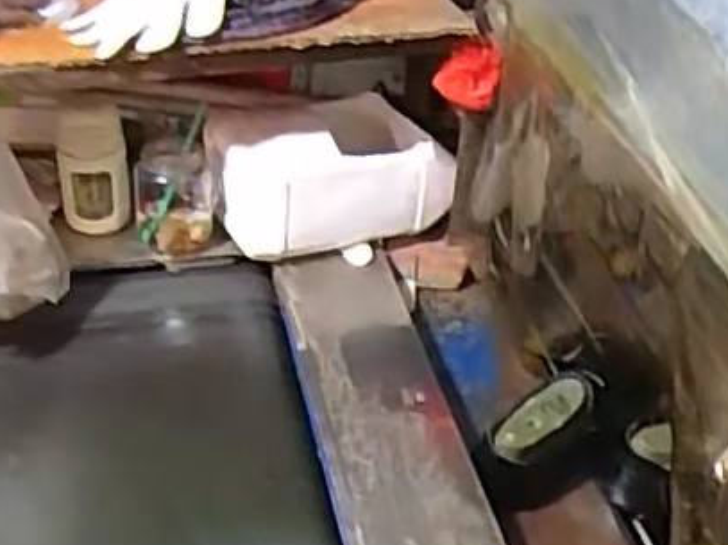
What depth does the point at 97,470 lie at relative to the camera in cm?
94.9

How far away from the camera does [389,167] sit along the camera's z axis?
1.160m

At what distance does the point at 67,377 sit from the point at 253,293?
223 mm

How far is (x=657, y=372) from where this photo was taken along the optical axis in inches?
41.58

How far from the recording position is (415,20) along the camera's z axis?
1.037 metres

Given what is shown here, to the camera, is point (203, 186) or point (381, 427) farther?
point (203, 186)

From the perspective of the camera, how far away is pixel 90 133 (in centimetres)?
112.8

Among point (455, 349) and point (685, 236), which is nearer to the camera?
point (685, 236)

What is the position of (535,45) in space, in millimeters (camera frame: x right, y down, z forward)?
(163, -216, 999)

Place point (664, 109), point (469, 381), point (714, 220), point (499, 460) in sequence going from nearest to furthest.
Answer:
point (714, 220) → point (664, 109) → point (499, 460) → point (469, 381)

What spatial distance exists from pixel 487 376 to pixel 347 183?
266 millimetres

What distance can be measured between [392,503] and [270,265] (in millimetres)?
363

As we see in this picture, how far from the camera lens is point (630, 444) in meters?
1.000

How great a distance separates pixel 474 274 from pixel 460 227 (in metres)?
0.057

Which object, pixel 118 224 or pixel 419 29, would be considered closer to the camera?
pixel 419 29

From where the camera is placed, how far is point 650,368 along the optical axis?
3.506 ft

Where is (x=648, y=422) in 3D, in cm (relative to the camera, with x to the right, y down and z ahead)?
(27.6, 14.6, 101.0)

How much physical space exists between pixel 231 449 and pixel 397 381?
0.174m

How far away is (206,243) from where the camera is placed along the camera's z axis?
3.863ft

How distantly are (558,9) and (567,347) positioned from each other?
1.227 ft

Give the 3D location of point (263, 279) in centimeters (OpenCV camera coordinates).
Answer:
(-11.1, 0.8, 115.8)

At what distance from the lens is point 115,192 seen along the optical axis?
1185 millimetres

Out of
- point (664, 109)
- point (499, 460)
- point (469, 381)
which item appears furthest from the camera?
point (469, 381)
